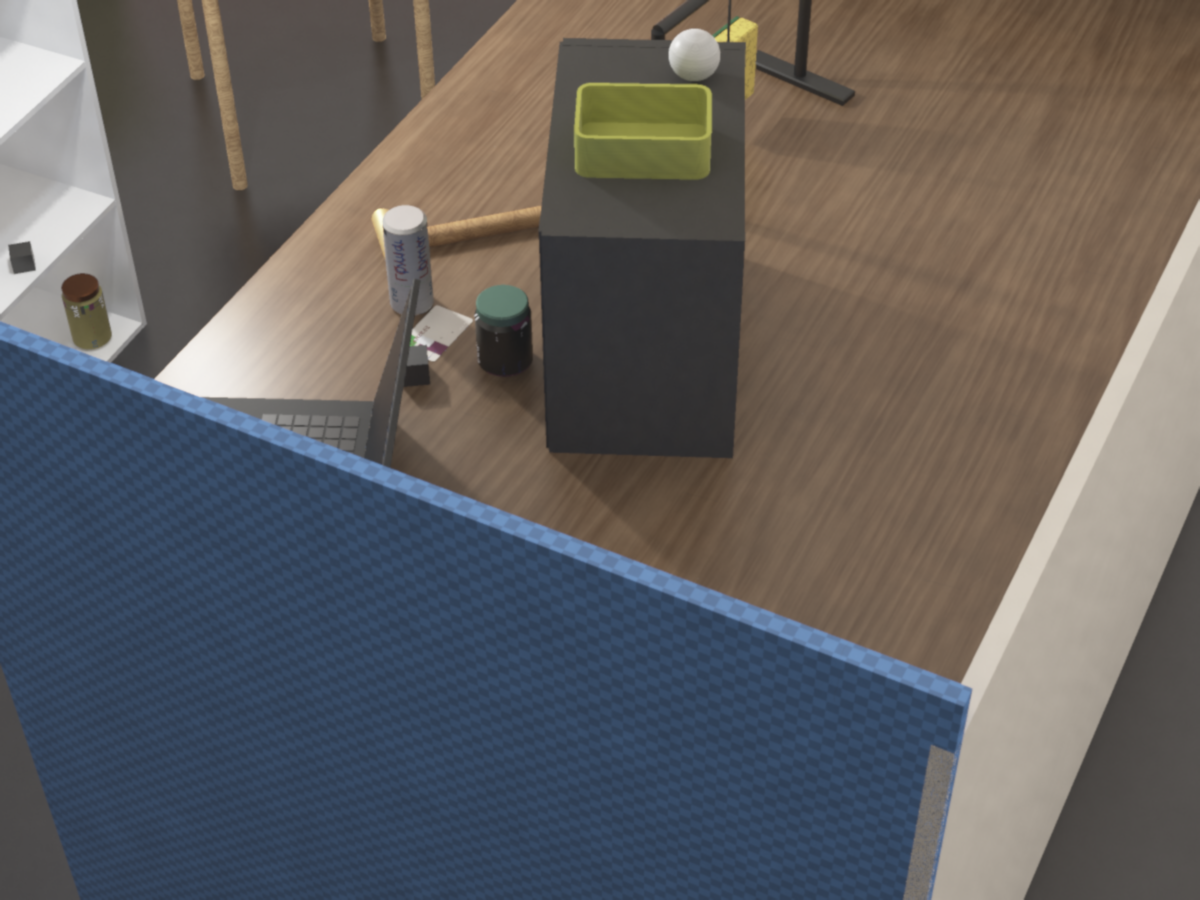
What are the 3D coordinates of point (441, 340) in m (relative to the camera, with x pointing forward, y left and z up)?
(2.479, 0.189, 0.131)

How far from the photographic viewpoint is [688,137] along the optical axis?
215.2cm

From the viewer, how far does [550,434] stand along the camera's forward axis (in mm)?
2327

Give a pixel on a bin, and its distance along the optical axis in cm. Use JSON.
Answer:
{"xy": [643, 131], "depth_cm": 224.0}

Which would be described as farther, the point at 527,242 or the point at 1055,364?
the point at 527,242

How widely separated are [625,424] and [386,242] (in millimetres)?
376

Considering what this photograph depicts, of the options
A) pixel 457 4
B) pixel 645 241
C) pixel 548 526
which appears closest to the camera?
pixel 645 241

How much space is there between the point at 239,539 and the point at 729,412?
1.980 feet

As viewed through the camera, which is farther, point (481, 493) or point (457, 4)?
point (457, 4)

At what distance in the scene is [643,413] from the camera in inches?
90.38

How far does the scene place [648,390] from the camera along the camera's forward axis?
2.270 m

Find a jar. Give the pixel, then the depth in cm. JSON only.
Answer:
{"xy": [503, 330], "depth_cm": 237.8}

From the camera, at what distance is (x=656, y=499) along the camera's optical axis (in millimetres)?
2295

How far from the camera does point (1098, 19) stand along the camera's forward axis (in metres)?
2.944

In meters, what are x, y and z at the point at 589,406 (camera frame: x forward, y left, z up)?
(2.292, 0.012, 0.048)

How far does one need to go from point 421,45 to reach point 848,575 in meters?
1.953

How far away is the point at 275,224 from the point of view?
3.856 meters

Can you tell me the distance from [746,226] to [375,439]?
2.126 feet

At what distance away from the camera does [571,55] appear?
234.5cm
